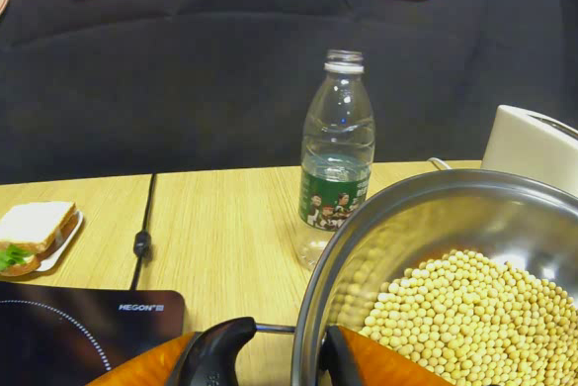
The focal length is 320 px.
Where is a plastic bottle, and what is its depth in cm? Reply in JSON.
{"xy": [336, 160], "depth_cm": 24.5}
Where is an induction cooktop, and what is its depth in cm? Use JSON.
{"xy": [21, 347], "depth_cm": 15.7}
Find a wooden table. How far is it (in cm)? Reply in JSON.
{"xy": [219, 219], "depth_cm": 41.1}
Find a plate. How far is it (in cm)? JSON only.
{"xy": [54, 256], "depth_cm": 30.3}
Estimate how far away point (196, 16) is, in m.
0.45
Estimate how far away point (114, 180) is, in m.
0.51
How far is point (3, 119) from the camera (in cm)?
48.2
